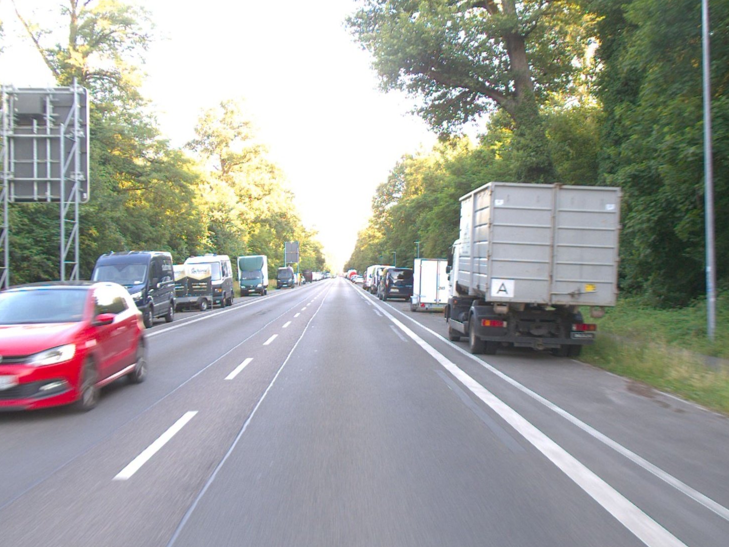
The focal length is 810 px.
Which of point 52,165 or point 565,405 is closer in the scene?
point 565,405

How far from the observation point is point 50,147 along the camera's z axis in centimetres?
2106

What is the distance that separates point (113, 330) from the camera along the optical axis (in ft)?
34.2

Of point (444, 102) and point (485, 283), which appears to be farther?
point (444, 102)

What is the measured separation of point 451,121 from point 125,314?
30.6 meters

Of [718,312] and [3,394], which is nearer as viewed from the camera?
[3,394]

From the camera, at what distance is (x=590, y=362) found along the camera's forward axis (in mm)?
15454

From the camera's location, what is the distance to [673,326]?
2121 cm

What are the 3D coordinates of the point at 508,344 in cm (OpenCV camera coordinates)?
(286, 135, 1599)

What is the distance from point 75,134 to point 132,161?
90.7 feet

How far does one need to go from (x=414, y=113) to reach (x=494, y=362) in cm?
2444

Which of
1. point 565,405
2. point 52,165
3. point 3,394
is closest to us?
point 3,394

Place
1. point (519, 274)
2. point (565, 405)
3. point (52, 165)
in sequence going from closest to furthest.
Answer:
1. point (565, 405)
2. point (519, 274)
3. point (52, 165)

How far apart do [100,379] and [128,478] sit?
3859 millimetres

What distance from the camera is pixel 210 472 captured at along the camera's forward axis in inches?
252

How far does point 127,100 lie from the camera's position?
53.9 meters

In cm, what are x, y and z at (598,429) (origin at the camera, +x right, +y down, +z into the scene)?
(245, 155, 846)

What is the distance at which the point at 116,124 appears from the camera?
44.5 metres

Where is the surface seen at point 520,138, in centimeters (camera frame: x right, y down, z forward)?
(721, -594, 3724)

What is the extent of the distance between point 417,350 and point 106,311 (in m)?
7.43

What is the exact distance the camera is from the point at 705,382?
11.8 m

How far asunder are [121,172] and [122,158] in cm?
77

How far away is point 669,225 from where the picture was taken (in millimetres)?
26421
